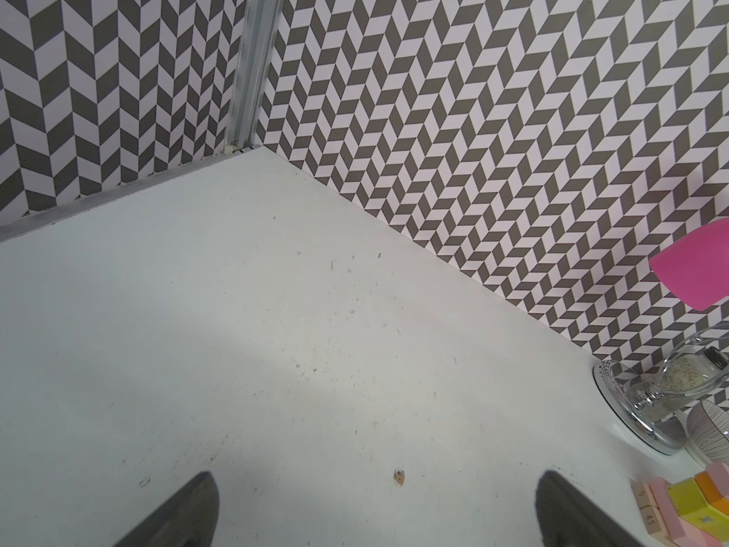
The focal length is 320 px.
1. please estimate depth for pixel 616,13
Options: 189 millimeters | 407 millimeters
407 millimeters
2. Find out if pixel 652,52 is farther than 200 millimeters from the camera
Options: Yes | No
Yes
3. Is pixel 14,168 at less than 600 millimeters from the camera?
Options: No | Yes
Yes
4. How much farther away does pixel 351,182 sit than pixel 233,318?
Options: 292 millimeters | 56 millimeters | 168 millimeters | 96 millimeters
292 millimeters
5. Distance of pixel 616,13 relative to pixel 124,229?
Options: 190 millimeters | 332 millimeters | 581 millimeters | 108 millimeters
581 millimeters
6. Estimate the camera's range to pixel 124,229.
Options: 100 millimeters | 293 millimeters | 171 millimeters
293 millimeters
